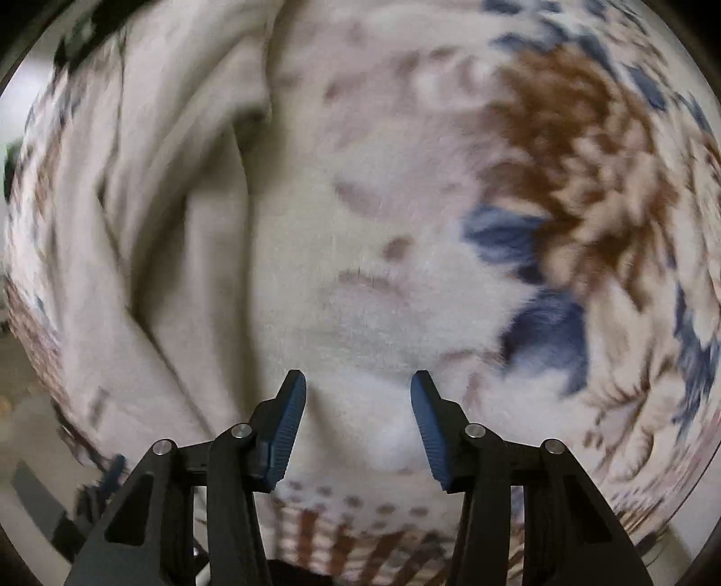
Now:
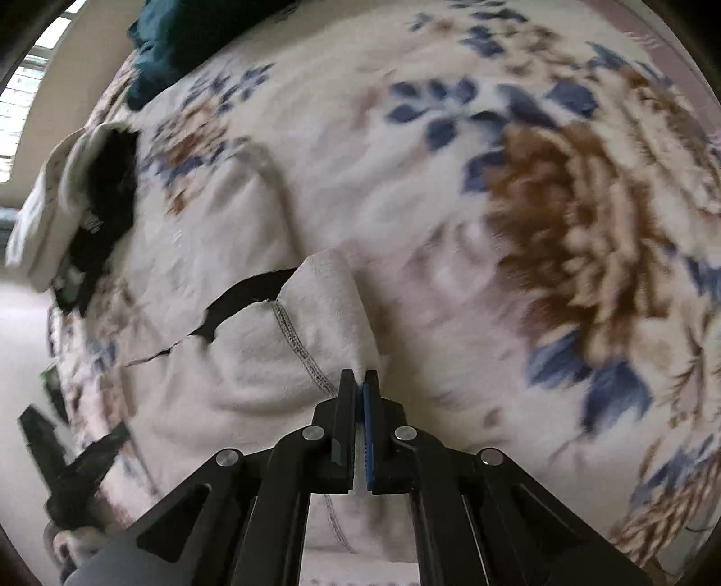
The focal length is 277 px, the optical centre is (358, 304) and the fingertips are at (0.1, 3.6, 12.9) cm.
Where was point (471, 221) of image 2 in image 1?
[485, 60]
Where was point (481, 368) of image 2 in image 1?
[415, 181]
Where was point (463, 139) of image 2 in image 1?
[519, 20]
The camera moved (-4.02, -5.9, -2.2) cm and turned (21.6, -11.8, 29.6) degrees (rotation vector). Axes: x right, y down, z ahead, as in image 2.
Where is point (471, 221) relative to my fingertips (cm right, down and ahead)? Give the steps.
In image 1: (485, 60)
Lens distortion: too large to triangulate
Depth by eye ≈ 14.7 cm
Right of the camera ≈ 6.6 cm
Down from the camera ≈ -4.8 cm
Offset = (right, down, depth) − fingertips = (6.6, -4.8, 14.7) − (0.1, 3.6, 12.9) = (6.5, -8.4, 1.8) cm
Between the fingers? no
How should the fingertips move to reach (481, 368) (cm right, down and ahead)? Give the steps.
In image 1: (415, 181)
Lens distortion: too large to triangulate
Depth by eye ≈ 14.2 cm
Right of the camera ≈ 6.9 cm
Down from the camera ≈ 3.6 cm
Offset = (right, down, depth) − fingertips = (6.9, 3.6, 14.2) − (0.1, 3.6, 12.9) = (6.8, 0.0, 1.3) cm
Between the fingers? no
